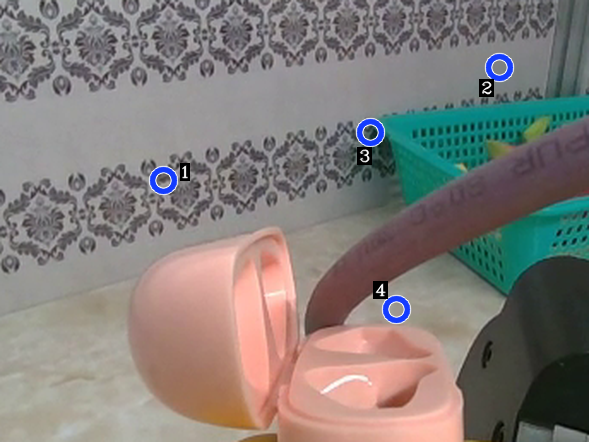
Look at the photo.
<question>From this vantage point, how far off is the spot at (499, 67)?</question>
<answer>78.6cm.</answer>
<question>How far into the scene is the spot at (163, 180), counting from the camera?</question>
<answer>60.0cm.</answer>
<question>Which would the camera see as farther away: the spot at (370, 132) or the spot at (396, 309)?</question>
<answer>The spot at (370, 132).</answer>
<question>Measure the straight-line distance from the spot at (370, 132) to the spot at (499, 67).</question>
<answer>20.1cm.</answer>
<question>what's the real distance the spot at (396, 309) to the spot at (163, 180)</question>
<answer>22.9cm.</answer>
